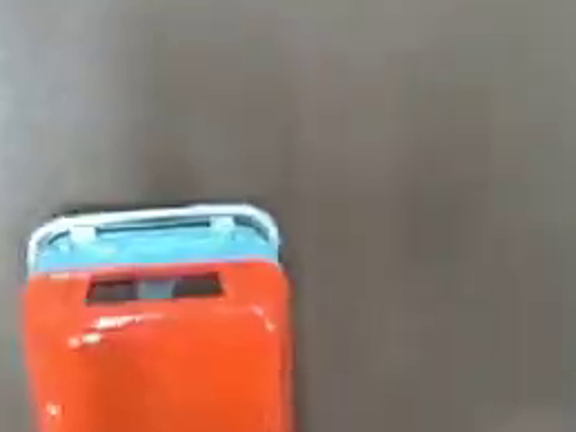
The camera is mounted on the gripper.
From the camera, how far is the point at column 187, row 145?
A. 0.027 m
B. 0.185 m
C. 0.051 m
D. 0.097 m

B

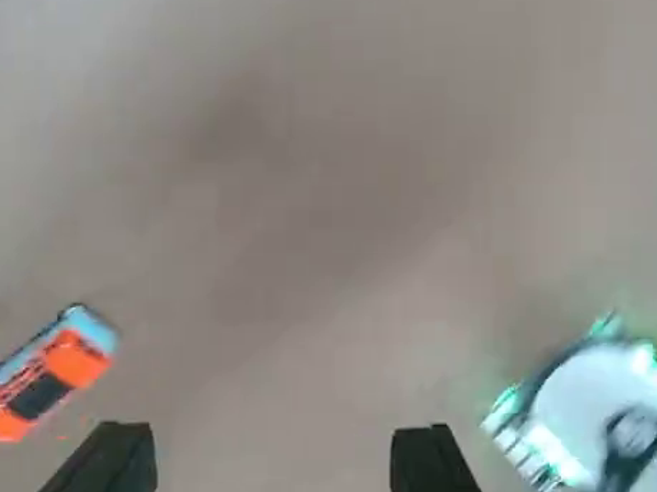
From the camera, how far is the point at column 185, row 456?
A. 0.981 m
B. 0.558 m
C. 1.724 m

B

